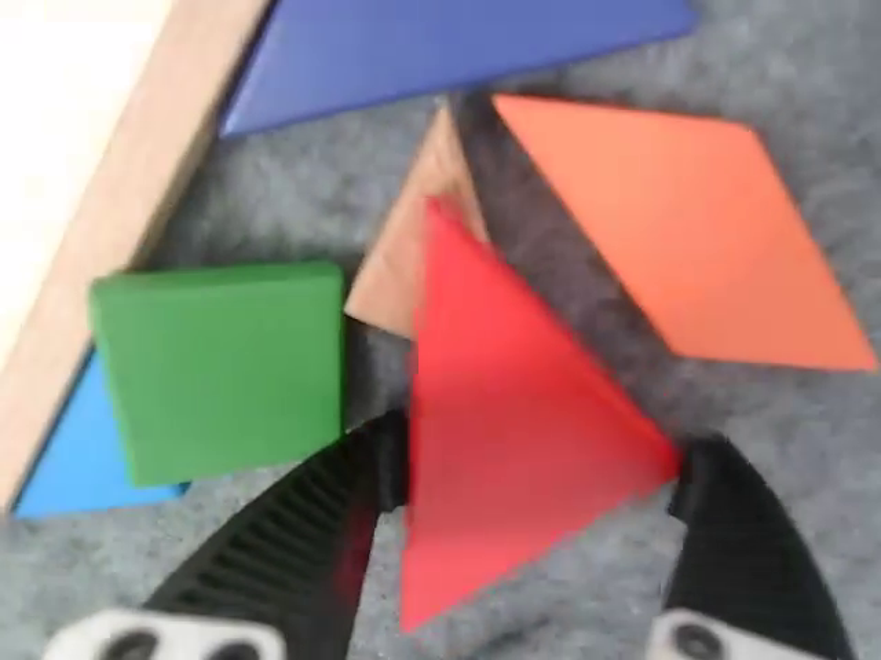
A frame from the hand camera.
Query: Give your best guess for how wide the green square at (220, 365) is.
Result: approx. 3.6 cm
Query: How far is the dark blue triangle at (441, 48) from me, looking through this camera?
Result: approx. 8.1 cm
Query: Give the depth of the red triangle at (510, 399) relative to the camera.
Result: approx. 10.4 cm
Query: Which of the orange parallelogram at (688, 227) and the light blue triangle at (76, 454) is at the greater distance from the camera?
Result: the light blue triangle
